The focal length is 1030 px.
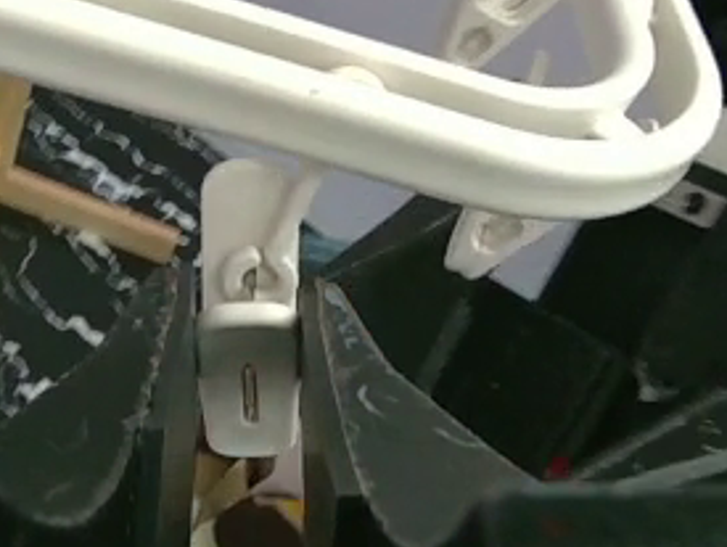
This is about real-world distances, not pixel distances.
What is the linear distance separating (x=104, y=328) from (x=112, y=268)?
0.052 metres

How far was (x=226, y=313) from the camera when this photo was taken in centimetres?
13.2

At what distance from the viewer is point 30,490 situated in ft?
0.239

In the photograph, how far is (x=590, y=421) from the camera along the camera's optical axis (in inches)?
8.95

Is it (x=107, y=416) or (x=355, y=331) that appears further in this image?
(x=355, y=331)

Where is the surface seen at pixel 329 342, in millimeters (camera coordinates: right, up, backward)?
(-4, -7, -116)

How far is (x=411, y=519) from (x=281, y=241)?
68mm

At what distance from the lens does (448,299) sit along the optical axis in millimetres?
248

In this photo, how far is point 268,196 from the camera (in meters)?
0.129

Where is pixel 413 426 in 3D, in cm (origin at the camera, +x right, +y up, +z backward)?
(0.4, -1.3, -9.3)

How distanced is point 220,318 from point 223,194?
16 mm

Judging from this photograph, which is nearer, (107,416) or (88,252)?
(107,416)

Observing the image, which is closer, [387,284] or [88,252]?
[387,284]

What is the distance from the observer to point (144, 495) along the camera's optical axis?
0.078m

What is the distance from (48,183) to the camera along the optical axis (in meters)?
0.696

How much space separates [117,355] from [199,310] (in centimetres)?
3.1

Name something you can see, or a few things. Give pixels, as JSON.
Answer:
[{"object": "hanger", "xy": [83, 30]}]

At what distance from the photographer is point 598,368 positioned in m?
0.230
